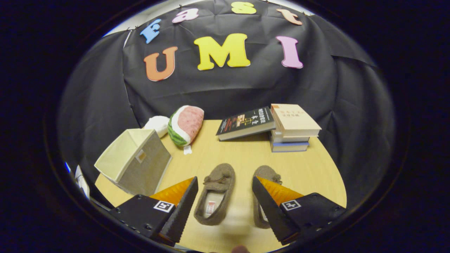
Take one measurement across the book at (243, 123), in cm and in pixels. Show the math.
True size ≈ 26.0 cm
Opposite edges: (217, 130), (273, 117)
Size in the image = √((273 - 217)² + (130 - 117)²) = 57 px
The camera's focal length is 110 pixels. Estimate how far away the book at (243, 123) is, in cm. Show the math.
Depth = focal length · true size / size in the image = 110 · 26.0 / 57 = 50.2 cm
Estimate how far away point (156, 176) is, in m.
0.306
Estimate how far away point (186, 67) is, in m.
0.652
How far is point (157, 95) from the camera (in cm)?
76.5
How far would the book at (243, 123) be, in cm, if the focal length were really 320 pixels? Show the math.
Depth = focal length · true size / size in the image = 320 · 26.0 / 57 = 146.0 cm
